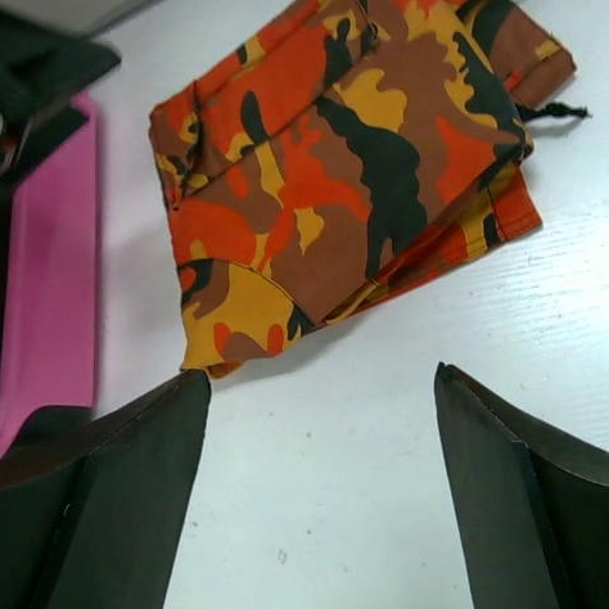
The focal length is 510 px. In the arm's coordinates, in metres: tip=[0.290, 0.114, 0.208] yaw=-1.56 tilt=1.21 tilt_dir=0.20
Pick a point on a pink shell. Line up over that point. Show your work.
Pink shell: at (54, 283)
Going straight down, the gripper lands at: (468, 421)
Gap right in the image ≈ -0.308 m
Gap up in the image ≈ 0.119 m
Image right, in the arm's axes = (cos(yaw), sin(yaw)) = (cos(-1.56), sin(-1.56)) = (0.011, -1.000)
Image up, in the arm's axes = (-sin(yaw), cos(yaw)) = (1.000, 0.011)
Move = gap right · image right + gap up · image up = -0.308 · (0.011, -1.000) + 0.119 · (1.000, 0.011) = (0.116, 0.309) m
Target = tip + move = (0.290, 0.114) + (0.116, 0.309) = (0.406, 0.423) m
Length of the move = √(0.116² + 0.309²) = 0.330 m
Lined up before the move (within 0.02 m)? 0.330 ≥ 0.02, so no
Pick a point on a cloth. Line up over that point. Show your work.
Cloth: at (348, 166)
Going straight down, the gripper lands at: (468, 421)
Gap right in the image ≈ -0.056 m
Gap up in the image ≈ 0.169 m
Image right, in the arm's axes = (cos(yaw), sin(yaw)) = (cos(-1.56), sin(-1.56)) = (0.011, -1.000)
Image up, in the arm's axes = (-sin(yaw), cos(yaw)) = (1.000, 0.011)
Move = gap right · image right + gap up · image up = -0.056 · (0.011, -1.000) + 0.169 · (1.000, 0.011) = (0.168, 0.058) m
Target = tip + move = (0.290, 0.114) + (0.168, 0.058) = (0.458, 0.172) m
Length of the move = √(0.168² + 0.058²) = 0.178 m
Lined up before the move (within 0.02 m)? 0.178 ≥ 0.02, so no
